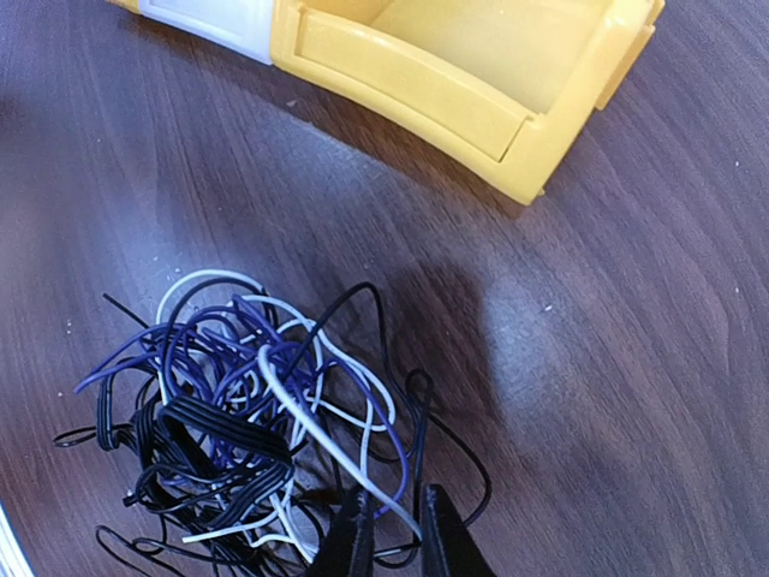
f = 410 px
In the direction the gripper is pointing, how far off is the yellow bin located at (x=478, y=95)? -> approximately 67mm
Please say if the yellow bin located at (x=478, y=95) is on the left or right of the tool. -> right
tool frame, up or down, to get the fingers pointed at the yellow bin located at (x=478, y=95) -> up
